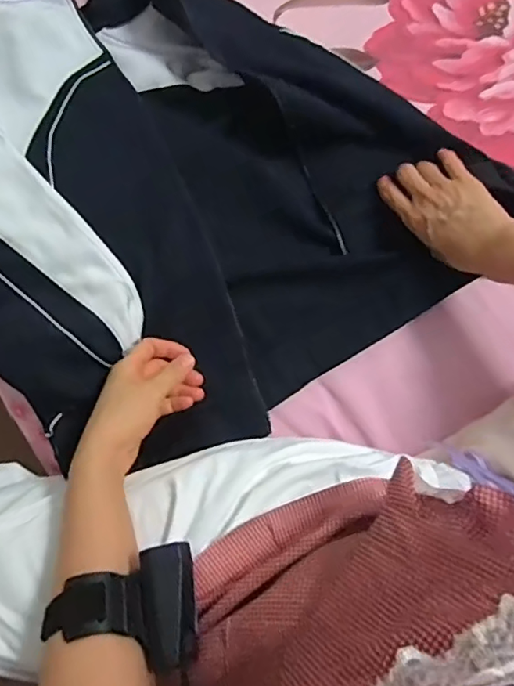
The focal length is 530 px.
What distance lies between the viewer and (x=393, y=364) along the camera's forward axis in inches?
24.27

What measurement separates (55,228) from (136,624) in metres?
0.385

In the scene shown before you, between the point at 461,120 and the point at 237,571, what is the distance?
59.0 cm

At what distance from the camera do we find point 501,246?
503 millimetres

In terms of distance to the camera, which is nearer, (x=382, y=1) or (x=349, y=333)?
(x=349, y=333)

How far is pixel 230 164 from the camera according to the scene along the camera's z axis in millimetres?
591

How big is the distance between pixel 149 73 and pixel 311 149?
0.230 metres

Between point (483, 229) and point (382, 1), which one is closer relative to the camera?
point (483, 229)

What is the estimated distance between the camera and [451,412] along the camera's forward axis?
615 mm

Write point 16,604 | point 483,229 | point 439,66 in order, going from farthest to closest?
point 439,66
point 483,229
point 16,604

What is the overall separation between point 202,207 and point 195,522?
12.67 inches

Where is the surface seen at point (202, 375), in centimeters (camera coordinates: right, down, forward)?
(-5.9, 3.0, 55.6)

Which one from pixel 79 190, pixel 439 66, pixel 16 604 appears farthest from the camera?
pixel 439 66

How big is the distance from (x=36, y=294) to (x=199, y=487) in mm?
265

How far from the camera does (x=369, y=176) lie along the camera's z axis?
61.4cm

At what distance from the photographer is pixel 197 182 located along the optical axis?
0.581 metres

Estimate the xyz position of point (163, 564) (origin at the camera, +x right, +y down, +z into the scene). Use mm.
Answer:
(-68, 149, 394)

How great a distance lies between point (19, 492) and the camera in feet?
1.528

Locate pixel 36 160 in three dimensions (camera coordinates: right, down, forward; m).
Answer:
(-0.266, -0.220, 0.584)

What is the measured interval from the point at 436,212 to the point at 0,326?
463 millimetres

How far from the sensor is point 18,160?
22.77 inches

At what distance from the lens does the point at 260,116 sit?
59.9 cm

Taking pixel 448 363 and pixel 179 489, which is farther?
pixel 448 363
